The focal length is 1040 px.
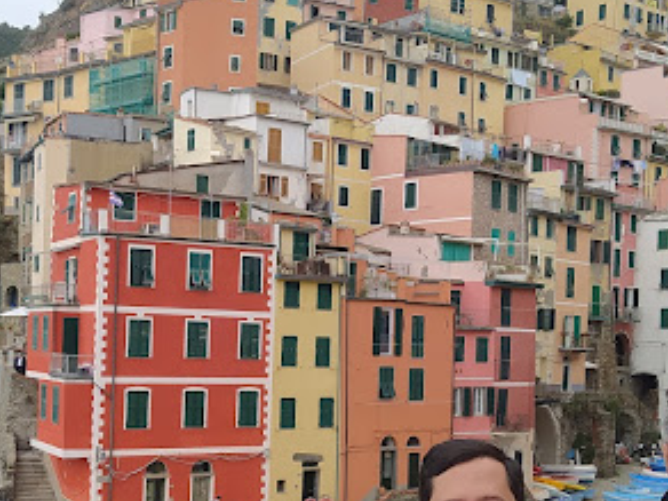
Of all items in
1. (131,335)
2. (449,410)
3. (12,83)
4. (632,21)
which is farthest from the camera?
(632,21)

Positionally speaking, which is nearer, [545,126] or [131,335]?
[131,335]

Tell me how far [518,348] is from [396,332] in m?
7.67

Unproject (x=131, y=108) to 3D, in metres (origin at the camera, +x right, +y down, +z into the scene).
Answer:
(-10.08, -7.00, 52.26)

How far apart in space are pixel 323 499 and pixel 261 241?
7892 mm

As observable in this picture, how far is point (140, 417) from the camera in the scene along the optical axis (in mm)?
27427

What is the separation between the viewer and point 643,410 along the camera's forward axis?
49.8 m

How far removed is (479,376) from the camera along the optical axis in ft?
119

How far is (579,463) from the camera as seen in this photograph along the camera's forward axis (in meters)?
43.7

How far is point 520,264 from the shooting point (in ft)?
138

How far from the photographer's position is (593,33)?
74071 mm

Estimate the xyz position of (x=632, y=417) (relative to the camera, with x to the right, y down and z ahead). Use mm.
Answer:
(13881, 7789, 48300)

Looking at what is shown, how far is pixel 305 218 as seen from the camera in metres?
37.6

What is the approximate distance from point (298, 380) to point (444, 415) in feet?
19.6

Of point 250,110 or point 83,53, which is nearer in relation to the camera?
point 250,110

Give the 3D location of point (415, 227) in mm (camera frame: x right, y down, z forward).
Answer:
(3341, -907, 43402)

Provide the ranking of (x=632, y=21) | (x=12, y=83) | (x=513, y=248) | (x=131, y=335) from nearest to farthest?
(x=131, y=335) < (x=513, y=248) < (x=12, y=83) < (x=632, y=21)

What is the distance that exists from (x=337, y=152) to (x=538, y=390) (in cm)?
1312

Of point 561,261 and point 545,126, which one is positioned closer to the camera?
point 561,261

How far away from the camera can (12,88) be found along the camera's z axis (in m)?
55.4

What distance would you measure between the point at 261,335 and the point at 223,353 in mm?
1396

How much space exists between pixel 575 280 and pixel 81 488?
90.9ft

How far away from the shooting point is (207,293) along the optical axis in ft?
94.5
